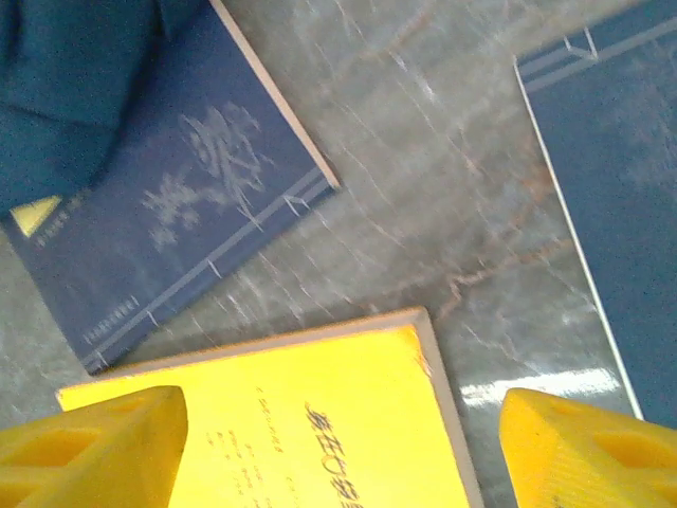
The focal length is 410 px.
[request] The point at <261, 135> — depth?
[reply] It's about 16.7 cm away.
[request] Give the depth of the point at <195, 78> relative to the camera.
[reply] Estimated at 17.4 cm.
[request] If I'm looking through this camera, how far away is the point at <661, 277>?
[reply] Looks like 12.4 cm.
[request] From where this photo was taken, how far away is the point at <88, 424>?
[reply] Maybe 7.2 cm.
